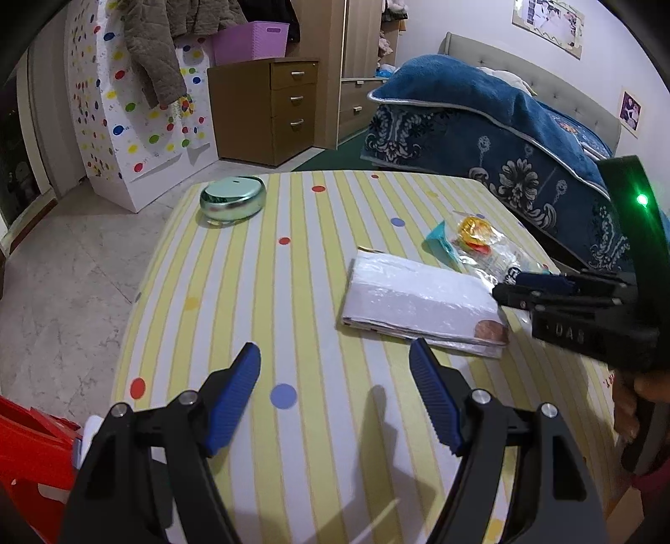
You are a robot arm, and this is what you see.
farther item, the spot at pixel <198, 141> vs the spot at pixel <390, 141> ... spot at pixel <198, 141>
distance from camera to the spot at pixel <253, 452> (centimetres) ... 10.7
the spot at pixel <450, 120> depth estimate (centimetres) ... 37.8
